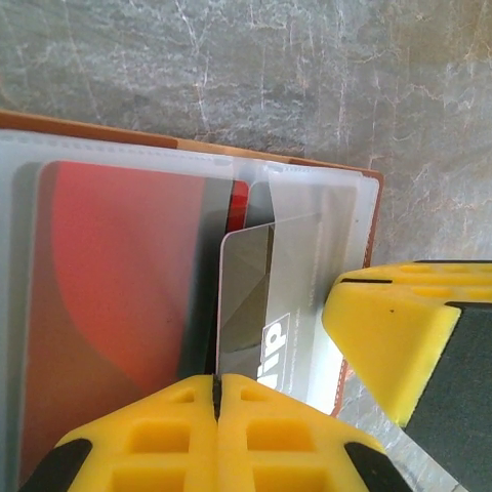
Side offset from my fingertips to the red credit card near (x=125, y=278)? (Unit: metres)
left 0.019 m
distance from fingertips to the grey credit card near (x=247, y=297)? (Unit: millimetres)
24 mm
